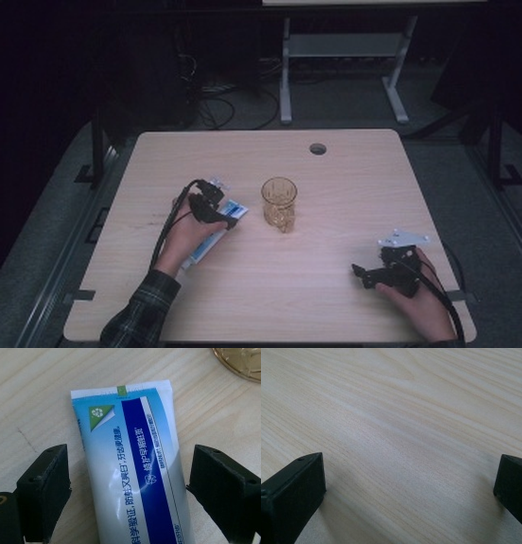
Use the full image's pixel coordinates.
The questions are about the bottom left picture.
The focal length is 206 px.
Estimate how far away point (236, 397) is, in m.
0.13
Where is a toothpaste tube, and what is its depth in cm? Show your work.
Location: (134, 473)
Edge pixels: (90, 480), (181, 467)
Size in the image = √((181 − 90)² + (480 − 467)²) = 92 px
Actual size ≈ 4.4 cm
Depth = focal length × actual size / size in the image = 206 × 4.4 / 92 = 9.9 cm
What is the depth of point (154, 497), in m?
0.09
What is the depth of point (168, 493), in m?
0.09
